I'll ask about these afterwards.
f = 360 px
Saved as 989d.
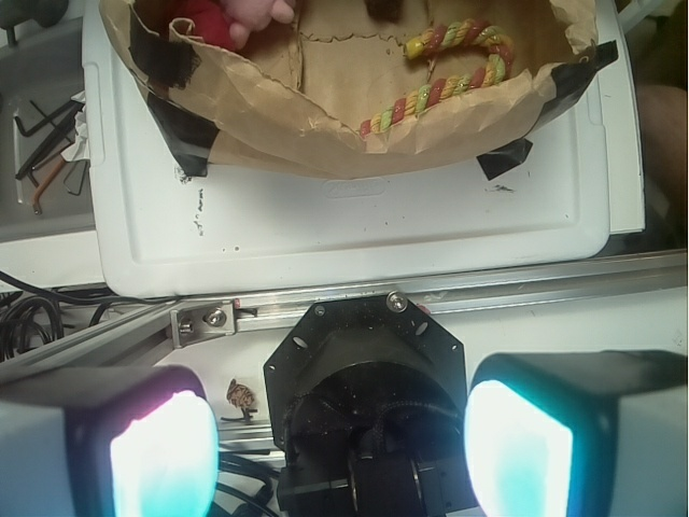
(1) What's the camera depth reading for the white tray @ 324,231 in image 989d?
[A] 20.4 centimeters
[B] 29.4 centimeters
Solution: B
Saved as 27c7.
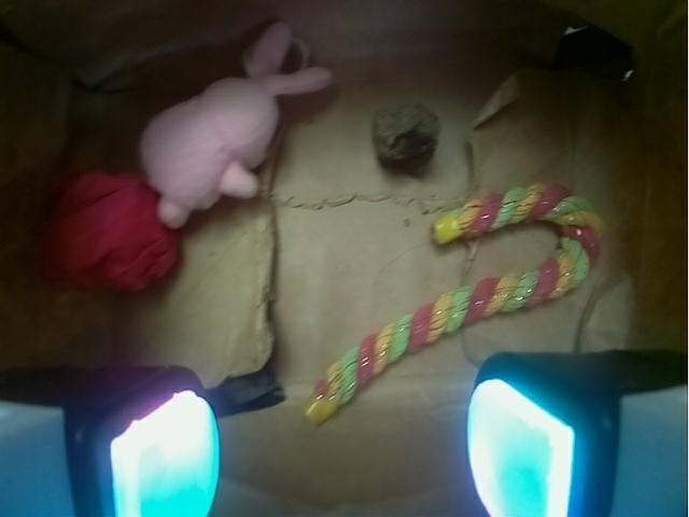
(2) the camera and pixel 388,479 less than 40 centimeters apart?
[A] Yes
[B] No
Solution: A
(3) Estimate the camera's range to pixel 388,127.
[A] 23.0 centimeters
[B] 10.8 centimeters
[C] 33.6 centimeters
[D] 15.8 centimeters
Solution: D
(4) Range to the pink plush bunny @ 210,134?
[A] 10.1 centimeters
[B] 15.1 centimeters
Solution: B
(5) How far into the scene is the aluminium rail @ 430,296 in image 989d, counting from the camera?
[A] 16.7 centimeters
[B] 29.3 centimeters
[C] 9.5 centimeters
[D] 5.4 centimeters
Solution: B
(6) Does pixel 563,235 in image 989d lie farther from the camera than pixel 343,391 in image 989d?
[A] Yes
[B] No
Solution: A
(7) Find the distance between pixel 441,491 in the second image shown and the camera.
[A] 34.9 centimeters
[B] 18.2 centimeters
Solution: B
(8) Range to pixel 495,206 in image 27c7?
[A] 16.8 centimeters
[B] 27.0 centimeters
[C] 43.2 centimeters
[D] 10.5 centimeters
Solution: A
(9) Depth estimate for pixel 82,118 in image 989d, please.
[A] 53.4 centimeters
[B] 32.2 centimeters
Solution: B
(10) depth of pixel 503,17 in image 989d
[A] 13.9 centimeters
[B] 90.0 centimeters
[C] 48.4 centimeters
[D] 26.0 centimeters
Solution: D
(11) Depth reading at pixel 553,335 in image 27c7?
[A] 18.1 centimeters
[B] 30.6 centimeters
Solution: A
